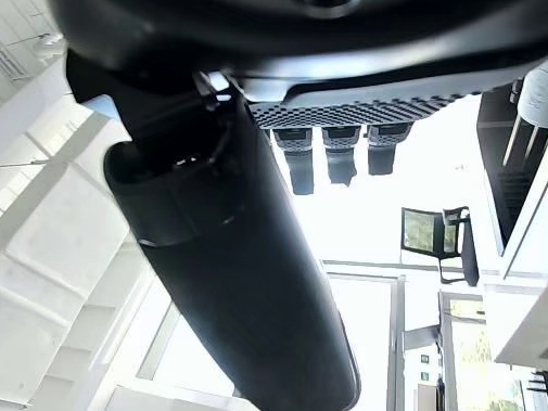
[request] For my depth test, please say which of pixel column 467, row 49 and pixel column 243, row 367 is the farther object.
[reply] pixel column 243, row 367
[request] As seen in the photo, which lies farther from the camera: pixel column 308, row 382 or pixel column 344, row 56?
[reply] pixel column 308, row 382
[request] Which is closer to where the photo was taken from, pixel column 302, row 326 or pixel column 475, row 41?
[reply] pixel column 475, row 41
